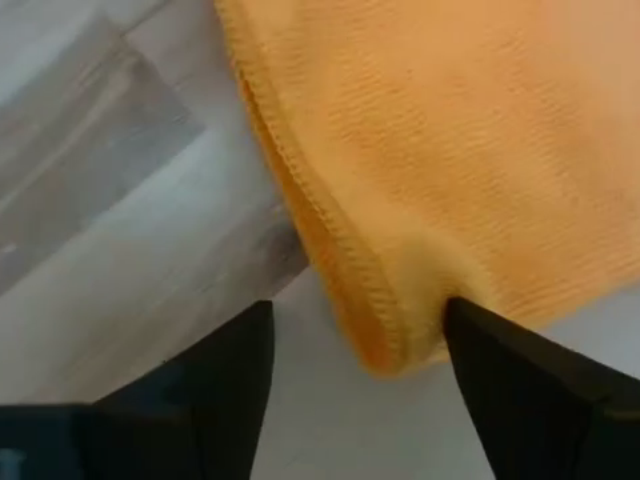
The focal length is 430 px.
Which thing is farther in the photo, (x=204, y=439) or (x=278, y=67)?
(x=278, y=67)

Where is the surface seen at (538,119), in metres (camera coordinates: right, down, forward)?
(0.060, -0.033, 0.118)

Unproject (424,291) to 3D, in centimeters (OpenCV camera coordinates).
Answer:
(2.5, 1.2, 10.4)

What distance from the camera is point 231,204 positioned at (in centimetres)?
11.0

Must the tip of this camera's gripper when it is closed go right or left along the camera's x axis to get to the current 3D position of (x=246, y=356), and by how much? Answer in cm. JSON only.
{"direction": "left", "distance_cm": 2.3}

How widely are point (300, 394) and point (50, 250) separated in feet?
0.23

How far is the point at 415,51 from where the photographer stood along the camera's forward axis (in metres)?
0.11

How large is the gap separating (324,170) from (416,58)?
0.133ft

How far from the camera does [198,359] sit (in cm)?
7.2

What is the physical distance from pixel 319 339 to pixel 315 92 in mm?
62

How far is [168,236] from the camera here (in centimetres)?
10.7

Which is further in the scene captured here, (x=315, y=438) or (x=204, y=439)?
(x=315, y=438)

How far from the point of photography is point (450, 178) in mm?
112

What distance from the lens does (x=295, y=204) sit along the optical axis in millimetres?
107

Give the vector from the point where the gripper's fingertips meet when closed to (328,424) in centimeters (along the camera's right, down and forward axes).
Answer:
(-0.8, 2.7, 0.0)

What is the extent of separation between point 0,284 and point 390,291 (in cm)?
9.2

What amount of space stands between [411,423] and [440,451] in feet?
0.04

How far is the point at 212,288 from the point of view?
0.11 metres

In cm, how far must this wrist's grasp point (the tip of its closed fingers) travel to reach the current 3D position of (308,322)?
1.3

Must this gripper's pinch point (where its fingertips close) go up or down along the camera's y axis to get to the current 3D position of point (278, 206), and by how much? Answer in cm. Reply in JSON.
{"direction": "up", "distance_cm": 2.9}

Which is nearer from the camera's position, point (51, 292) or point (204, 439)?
point (204, 439)

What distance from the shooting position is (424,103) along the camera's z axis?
11.3 centimetres

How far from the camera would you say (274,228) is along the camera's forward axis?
0.364ft

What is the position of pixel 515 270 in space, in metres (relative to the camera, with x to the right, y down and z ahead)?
(0.051, 0.008, 0.111)

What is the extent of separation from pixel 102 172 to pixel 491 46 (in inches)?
4.24
